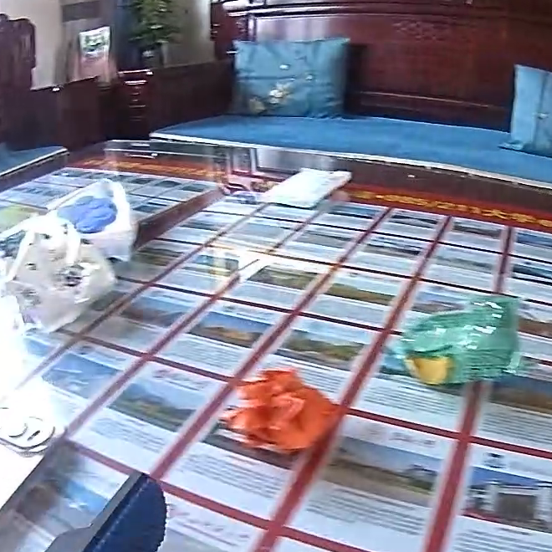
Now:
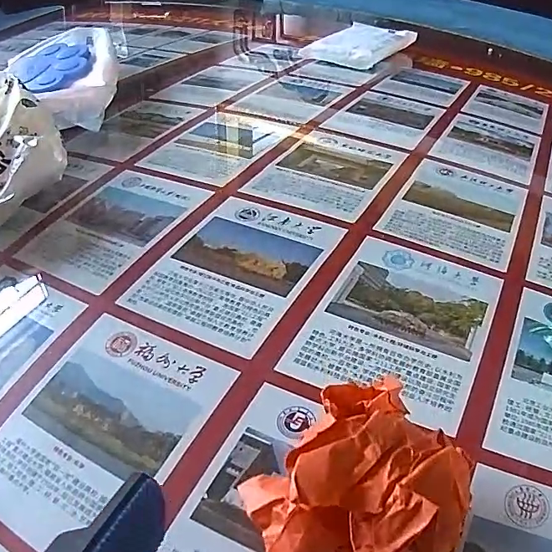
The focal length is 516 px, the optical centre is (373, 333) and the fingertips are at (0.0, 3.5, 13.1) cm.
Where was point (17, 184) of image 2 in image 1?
[89, 292]
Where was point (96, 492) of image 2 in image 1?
[151, 435]
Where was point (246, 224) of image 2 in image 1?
[228, 314]
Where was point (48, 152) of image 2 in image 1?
[104, 274]
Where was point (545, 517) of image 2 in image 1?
[383, 436]
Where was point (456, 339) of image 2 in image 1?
[343, 361]
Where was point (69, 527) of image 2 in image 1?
[137, 451]
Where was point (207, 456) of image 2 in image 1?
[208, 416]
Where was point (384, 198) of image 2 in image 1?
[311, 294]
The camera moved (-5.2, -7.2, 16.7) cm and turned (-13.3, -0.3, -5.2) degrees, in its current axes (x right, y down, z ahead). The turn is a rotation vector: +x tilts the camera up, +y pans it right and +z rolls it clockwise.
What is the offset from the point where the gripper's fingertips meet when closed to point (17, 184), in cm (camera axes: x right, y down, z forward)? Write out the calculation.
Same point in image 1: (89, 292)
Lens distortion: too large to triangulate
Estimated depth ~ 22.0 cm
Right of the camera ~ -19.1 cm
Down from the camera ~ -8.0 cm
Offset = (right, down, depth) - fingertips = (-19.1, -8.0, 22.0) - (0.0, 3.5, 13.1) = (-19.1, -11.5, 8.9) cm
Would the fingertips close on that exact spot? no
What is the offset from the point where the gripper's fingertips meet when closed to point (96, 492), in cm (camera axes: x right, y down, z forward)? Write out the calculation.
Same point in image 1: (151, 435)
Lens distortion: large, but it mostly cancels out here
With the camera's turn undone = (151, 435) rotated by (13.3, 0.3, 5.2) degrees = (154, 294)
Shift in y = 294 - 492 = -198 px
Pixels from centre = 294 - 333 = -39 px
Depth = (focal length * move down - pixels from centre * move ahead) / shift = (516 * (-7.2) - (-39) * 16.7) / (-198) = (-3715.2 - (-651.3)) / (-198) = -3063.9 / (-198) = 15.5 cm
Right of the camera ~ -9.6 cm
Down from the camera ~ 5.5 cm
Offset = (right, down, depth) - fingertips = (-9.6, 5.5, 15.5) - (0.0, 3.5, 13.1) = (-9.6, 2.0, 2.4) cm
Would the fingertips close on that exact spot? no
